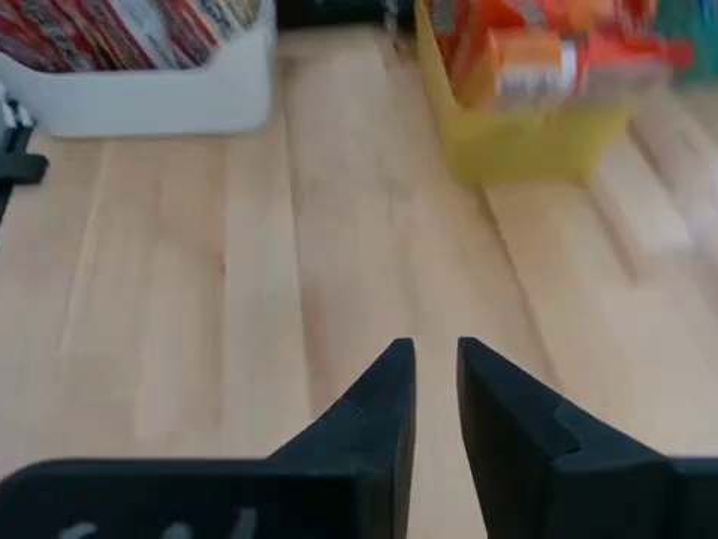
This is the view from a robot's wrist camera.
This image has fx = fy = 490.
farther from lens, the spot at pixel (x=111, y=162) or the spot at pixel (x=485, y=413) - The spot at pixel (x=111, y=162).
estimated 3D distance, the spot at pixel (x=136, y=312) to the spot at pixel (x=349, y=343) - 5.1 inches.
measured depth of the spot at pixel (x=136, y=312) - 11.8 inches.
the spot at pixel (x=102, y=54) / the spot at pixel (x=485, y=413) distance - 14.5 inches.
